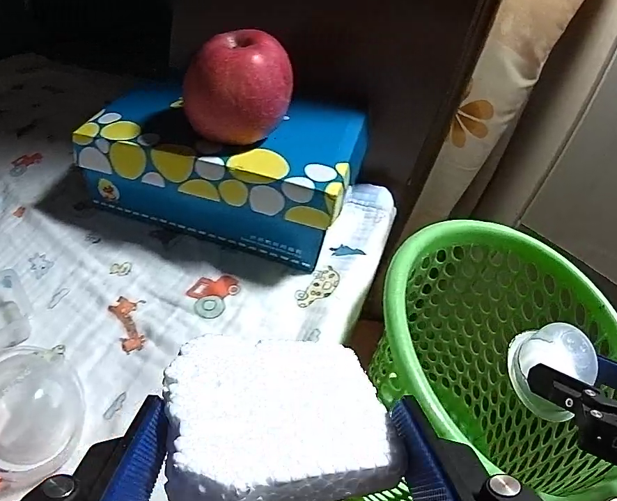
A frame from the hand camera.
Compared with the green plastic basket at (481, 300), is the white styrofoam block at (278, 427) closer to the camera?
Yes.
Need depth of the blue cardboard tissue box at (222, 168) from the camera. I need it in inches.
11.6 in.
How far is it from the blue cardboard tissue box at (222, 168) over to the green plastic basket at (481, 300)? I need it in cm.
29.4 cm.
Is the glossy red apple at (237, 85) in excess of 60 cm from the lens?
No.
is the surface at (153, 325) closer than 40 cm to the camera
Yes.
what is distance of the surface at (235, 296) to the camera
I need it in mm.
314 mm.
